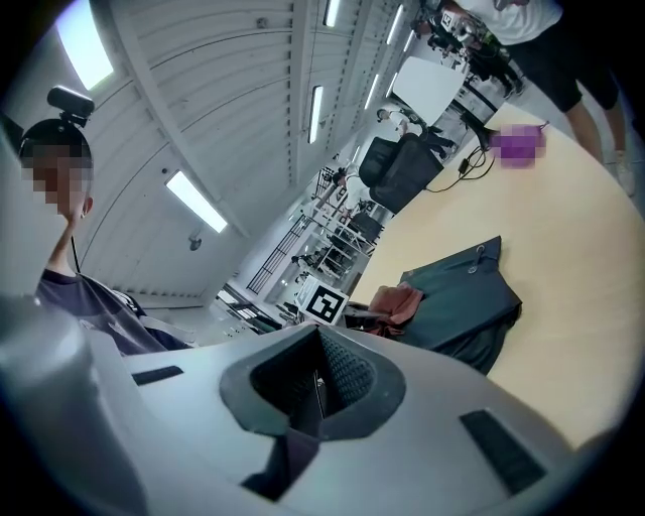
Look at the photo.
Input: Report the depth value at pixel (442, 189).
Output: Depth: 507mm.
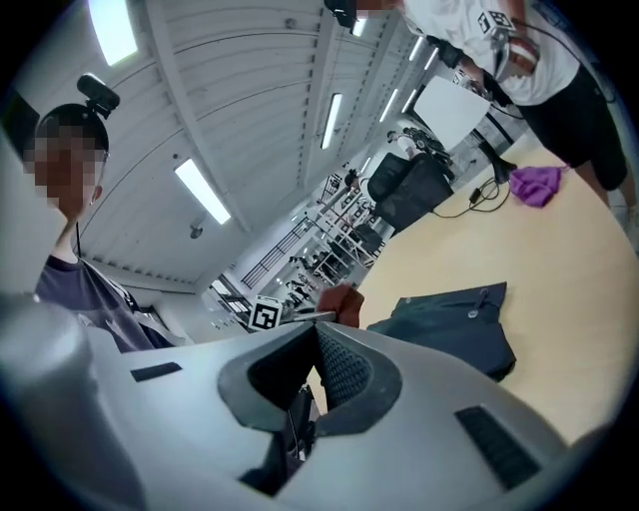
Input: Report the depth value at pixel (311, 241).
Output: Depth: 3906mm.
